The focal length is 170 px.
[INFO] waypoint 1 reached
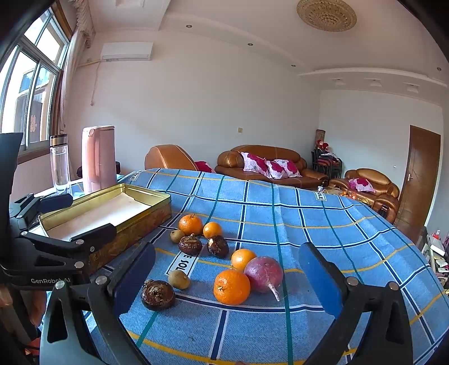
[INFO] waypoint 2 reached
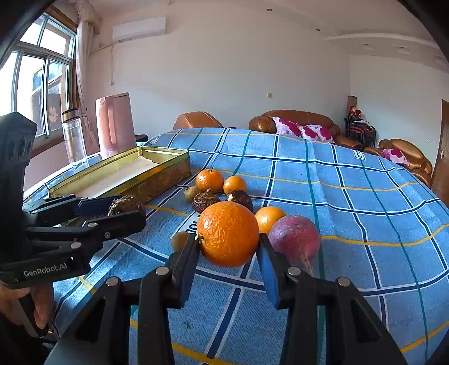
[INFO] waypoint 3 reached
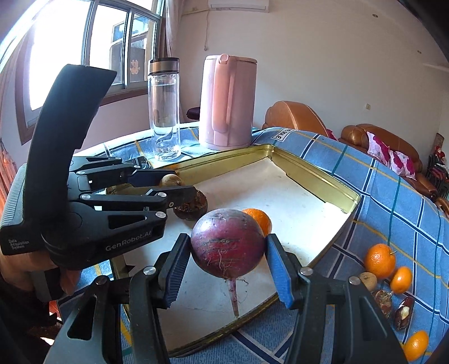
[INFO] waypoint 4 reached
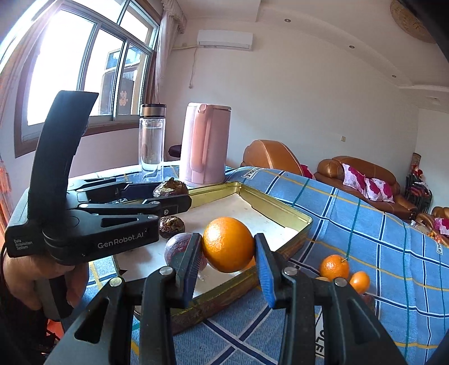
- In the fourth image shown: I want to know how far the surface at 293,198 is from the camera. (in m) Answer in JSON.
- {"value_m": 0.39}
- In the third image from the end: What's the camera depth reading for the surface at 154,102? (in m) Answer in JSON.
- {"value_m": 2.09}
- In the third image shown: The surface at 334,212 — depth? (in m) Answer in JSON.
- {"value_m": 0.22}
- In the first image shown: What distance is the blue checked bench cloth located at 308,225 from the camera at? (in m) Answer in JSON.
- {"value_m": 0.39}
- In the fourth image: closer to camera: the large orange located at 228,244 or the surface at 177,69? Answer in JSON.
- {"value": "large orange located at 228,244"}
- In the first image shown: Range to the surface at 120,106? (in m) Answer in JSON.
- {"value_m": 1.91}
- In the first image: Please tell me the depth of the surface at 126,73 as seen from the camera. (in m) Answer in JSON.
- {"value_m": 1.74}
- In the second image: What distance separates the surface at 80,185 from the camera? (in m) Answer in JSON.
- {"value_m": 0.29}
